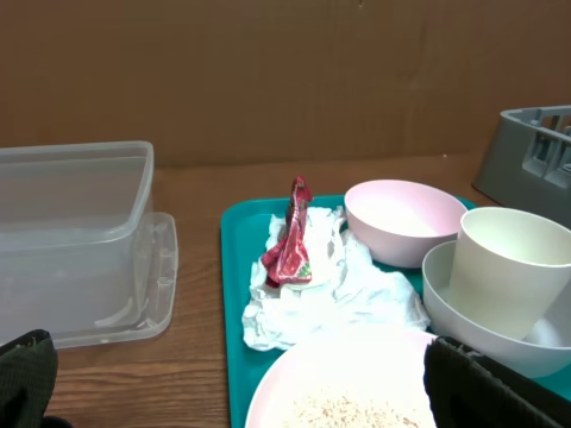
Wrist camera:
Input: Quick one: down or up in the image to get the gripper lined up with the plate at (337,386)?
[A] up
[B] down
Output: B
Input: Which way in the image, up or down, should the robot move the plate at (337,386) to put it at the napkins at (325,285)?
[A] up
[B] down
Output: A
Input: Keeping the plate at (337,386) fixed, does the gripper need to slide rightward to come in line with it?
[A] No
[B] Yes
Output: B
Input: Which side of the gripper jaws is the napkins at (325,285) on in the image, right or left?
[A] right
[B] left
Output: A
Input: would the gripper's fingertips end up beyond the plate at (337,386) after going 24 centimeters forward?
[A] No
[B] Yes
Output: B
